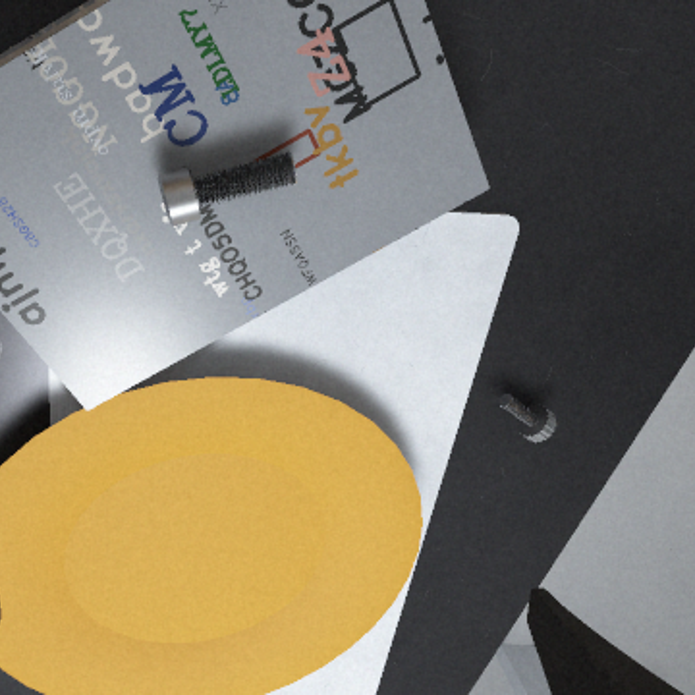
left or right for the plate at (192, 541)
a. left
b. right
a. left
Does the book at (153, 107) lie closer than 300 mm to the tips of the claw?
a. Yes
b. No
a. Yes
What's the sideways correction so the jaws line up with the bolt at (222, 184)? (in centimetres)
left by 1.5 cm
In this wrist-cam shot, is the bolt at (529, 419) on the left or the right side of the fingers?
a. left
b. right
b. right
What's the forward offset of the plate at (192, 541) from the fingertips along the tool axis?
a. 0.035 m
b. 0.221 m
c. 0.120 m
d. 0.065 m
b. 0.221 m
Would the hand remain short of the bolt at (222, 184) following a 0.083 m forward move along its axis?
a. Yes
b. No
a. Yes
